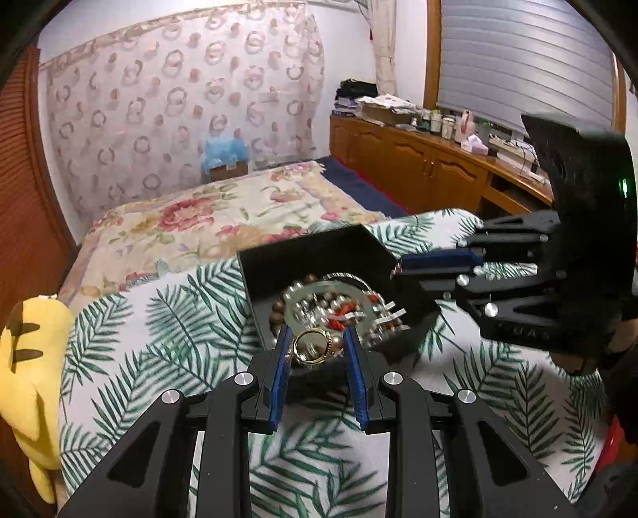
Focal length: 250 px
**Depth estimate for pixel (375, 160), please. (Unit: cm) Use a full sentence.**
The camera's distance to pixel (375, 160) comes out to 168.1 centimeters.

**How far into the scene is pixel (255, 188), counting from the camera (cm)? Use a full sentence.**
From the viewpoint of this photo, pixel (255, 188) is 112.4 centimeters away.

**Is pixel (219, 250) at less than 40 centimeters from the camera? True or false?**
false

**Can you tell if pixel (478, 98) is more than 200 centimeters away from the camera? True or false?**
false

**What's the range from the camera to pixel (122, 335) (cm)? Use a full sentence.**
The camera's distance to pixel (122, 335) comes out to 19.6 centimeters.

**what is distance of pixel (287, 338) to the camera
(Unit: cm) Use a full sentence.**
The z-distance from the camera to pixel (287, 338) is 11.2 centimeters.

